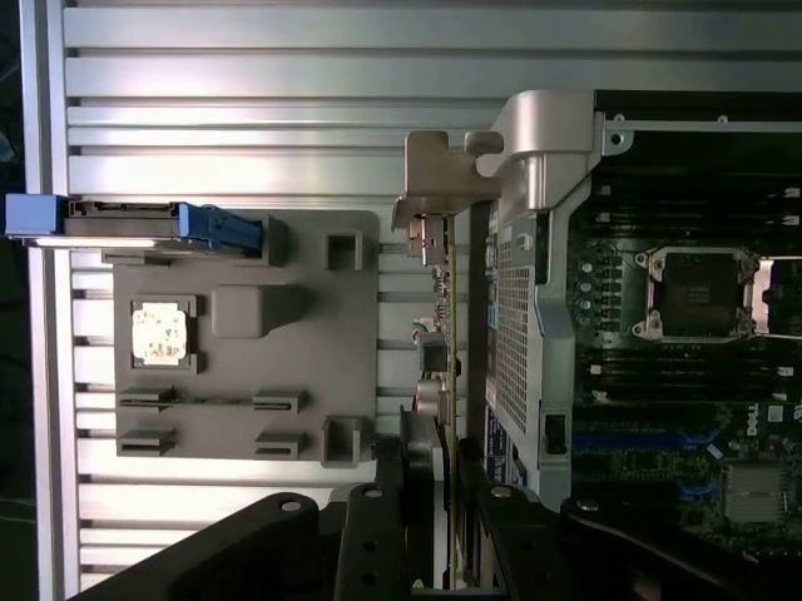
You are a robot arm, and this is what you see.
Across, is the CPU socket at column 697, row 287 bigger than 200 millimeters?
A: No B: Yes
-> A
